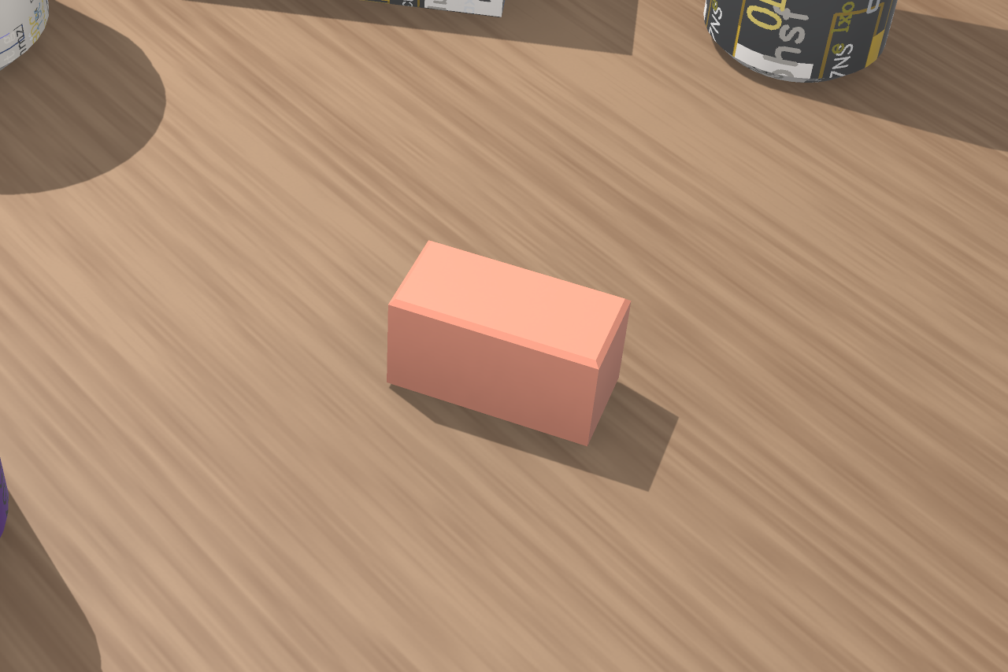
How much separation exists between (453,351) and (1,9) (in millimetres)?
193

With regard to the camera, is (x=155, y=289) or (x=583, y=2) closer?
(x=155, y=289)

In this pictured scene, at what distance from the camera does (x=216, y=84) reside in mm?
525

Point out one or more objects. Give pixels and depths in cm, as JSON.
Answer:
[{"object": "block", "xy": [506, 341], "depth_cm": 41.0}]

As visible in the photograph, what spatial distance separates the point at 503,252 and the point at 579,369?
0.080m

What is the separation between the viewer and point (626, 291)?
1.538 ft

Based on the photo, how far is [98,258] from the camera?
1.525ft

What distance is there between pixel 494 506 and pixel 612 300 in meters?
0.060

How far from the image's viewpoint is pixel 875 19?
20.85 inches

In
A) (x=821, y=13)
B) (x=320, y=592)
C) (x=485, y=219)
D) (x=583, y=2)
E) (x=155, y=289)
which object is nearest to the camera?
(x=320, y=592)

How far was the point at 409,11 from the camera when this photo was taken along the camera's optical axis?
561mm

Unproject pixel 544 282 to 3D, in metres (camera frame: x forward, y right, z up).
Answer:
(0.423, 0.010, 0.014)

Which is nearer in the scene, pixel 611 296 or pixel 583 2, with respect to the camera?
pixel 611 296

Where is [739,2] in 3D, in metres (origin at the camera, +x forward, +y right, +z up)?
(0.531, 0.076, 0.107)

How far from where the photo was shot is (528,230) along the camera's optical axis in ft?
1.590

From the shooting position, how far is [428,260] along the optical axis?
1.399 feet

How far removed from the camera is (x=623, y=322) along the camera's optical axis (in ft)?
1.379
